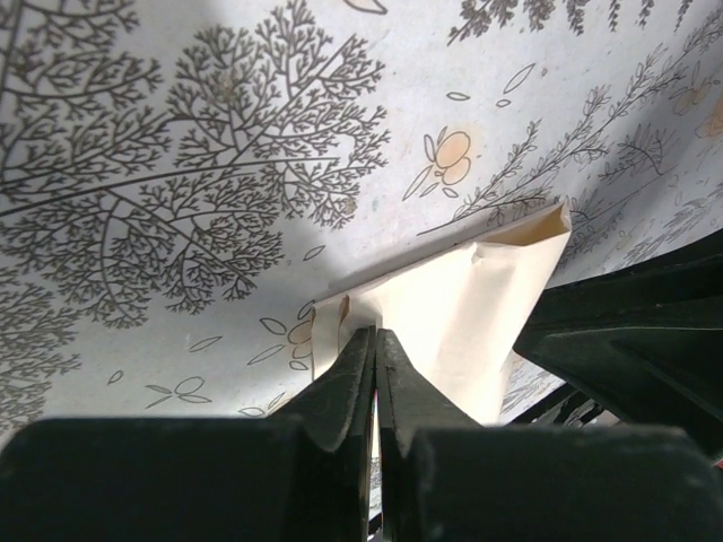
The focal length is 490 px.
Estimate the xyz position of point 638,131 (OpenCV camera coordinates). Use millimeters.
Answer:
(93, -47, 159)

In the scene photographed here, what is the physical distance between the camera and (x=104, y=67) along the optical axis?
0.07 meters

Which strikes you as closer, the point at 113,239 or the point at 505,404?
the point at 113,239

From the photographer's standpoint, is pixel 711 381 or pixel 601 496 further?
pixel 711 381

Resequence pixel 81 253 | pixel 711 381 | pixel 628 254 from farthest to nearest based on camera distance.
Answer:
1. pixel 628 254
2. pixel 711 381
3. pixel 81 253

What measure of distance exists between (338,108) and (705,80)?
0.15 metres

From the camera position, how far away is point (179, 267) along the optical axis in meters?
0.10

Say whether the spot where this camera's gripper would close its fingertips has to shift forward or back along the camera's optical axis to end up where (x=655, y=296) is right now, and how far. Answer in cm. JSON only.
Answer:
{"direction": "forward", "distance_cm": 2.7}

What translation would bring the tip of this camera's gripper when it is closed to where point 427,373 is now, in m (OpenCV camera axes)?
(0.021, 0.018, 0.031)

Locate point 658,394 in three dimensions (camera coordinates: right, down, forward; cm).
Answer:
(10.8, 4.5, 17.1)

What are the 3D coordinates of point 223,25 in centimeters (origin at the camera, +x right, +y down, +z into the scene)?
(-2.0, -3.5, 7.1)

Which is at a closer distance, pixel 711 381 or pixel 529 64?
pixel 529 64

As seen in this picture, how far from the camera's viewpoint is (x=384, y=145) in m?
0.10

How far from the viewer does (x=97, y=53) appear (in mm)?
65

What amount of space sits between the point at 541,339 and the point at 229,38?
0.15 metres

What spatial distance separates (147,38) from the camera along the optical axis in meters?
0.07

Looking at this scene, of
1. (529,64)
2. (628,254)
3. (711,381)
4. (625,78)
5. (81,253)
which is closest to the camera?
(81,253)

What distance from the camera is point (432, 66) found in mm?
95

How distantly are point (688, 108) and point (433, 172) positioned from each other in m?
0.12

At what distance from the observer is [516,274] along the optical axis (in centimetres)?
15.6

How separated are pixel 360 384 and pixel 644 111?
0.13 meters

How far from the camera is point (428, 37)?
3.56 inches

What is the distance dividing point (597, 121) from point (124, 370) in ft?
0.47

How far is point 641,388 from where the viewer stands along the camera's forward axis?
0.17m

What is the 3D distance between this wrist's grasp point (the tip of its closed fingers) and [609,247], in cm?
13.4

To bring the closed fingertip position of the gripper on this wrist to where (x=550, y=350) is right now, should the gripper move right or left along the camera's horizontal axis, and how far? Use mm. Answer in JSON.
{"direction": "right", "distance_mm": 67}

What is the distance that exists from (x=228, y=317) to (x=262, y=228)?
0.03 metres
